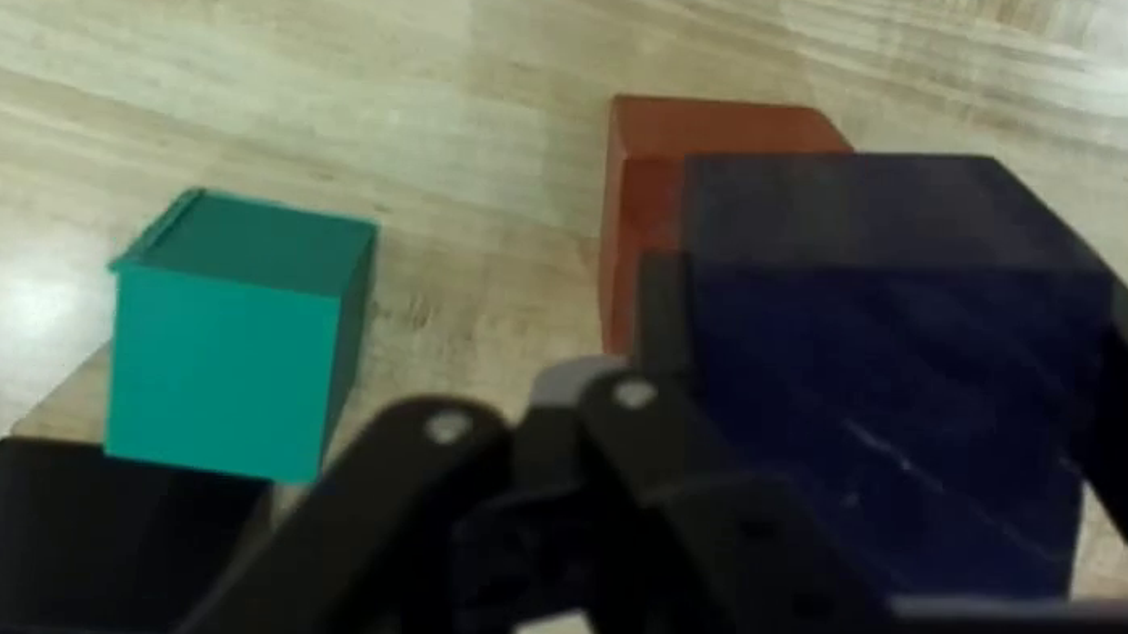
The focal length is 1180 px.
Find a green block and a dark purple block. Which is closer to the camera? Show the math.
Green block: at (246, 273), depth ≈ 24.2 cm
Dark purple block: at (898, 292), depth ≈ 13.8 cm
Depths: 13.8 < 24.2
Answer: dark purple block
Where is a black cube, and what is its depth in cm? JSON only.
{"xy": [73, 550], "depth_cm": 25.6}
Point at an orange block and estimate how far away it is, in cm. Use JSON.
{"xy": [662, 128], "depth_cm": 25.4}
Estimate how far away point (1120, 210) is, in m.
0.29
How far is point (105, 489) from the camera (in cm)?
27.7
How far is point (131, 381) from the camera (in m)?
0.24
